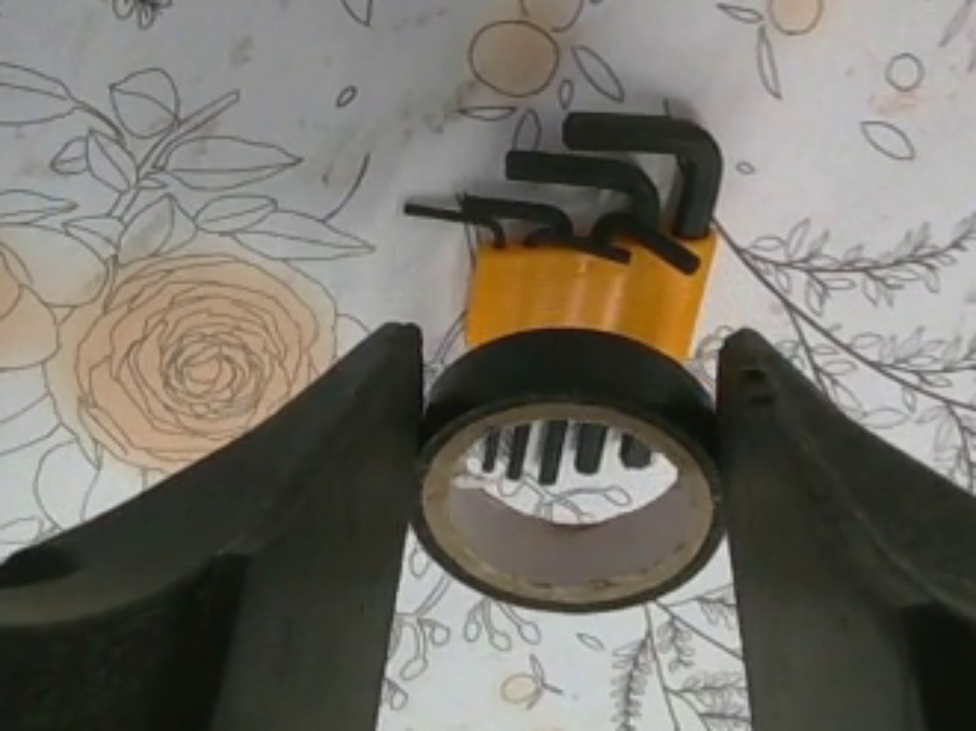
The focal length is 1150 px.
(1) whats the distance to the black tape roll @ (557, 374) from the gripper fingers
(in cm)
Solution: About 1.2 cm.
